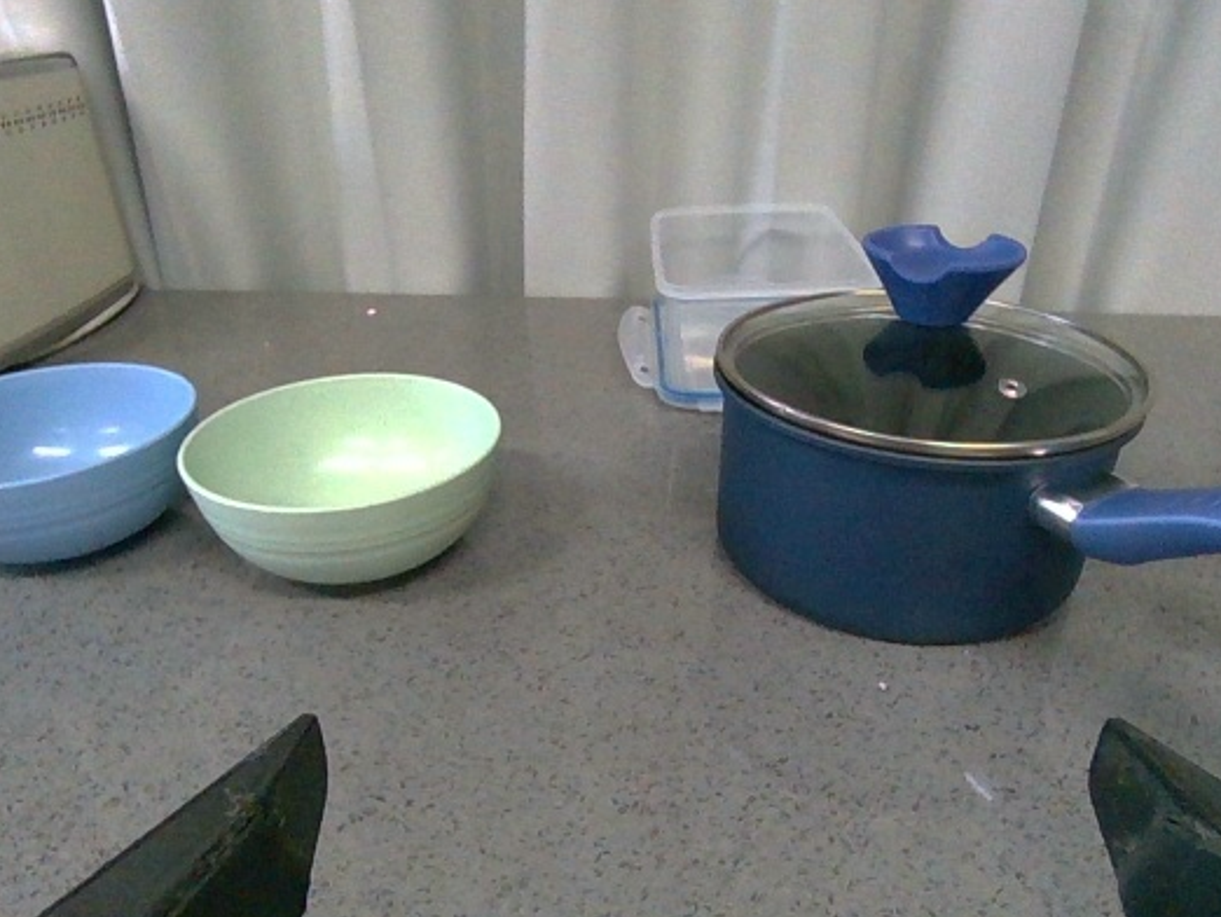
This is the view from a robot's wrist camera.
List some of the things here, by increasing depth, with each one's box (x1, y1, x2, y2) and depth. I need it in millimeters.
light green bowl: [178, 374, 501, 585], 448 mm
clear plastic container: [620, 204, 877, 412], 720 mm

